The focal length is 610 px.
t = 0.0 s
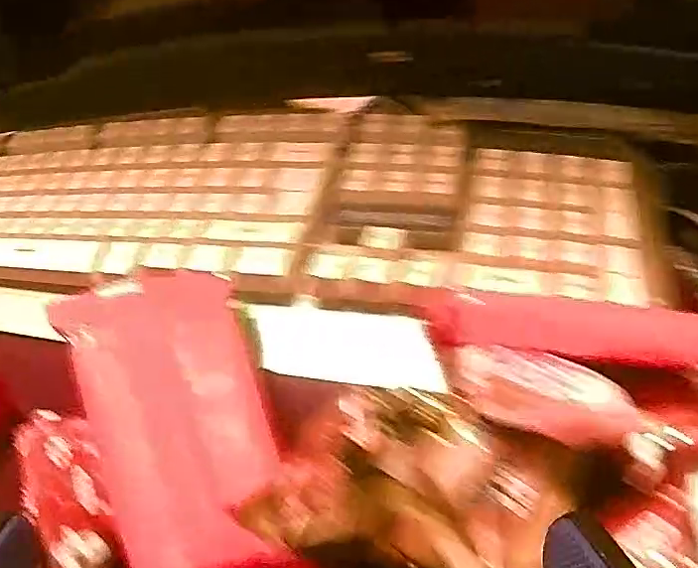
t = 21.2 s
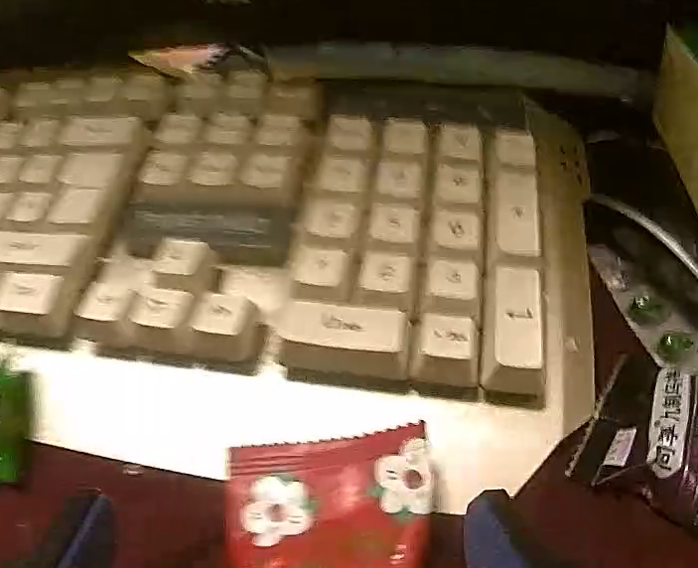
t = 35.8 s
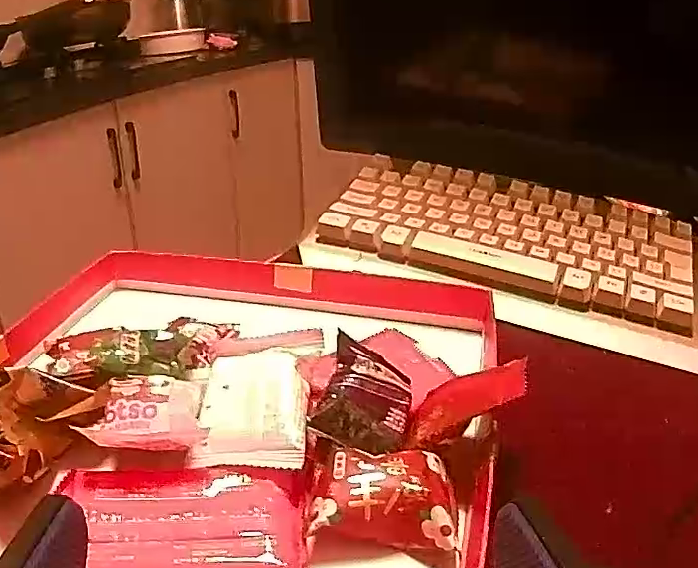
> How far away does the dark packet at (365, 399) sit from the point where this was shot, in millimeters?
257 mm
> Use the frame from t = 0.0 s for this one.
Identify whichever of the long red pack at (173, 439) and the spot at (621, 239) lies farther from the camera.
the spot at (621, 239)
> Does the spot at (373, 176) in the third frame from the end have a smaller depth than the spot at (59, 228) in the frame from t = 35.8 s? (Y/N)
Y
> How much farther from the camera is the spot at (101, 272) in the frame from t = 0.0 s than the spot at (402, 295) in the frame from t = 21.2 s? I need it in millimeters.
108 mm
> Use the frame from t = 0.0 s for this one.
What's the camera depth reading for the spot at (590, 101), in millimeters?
301 mm
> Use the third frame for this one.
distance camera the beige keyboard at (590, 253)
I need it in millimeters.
425 mm
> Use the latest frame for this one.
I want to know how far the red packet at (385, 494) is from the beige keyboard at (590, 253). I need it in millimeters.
283 mm
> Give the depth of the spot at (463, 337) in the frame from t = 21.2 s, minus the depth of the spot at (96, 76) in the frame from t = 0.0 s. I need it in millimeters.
-193 mm
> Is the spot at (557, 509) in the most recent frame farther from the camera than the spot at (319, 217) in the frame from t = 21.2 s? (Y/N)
Y
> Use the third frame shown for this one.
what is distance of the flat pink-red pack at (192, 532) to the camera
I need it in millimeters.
206 mm
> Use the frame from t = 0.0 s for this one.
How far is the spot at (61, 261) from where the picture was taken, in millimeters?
286 mm
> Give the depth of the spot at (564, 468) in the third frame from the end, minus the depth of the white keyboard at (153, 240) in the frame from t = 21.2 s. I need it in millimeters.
-39 mm
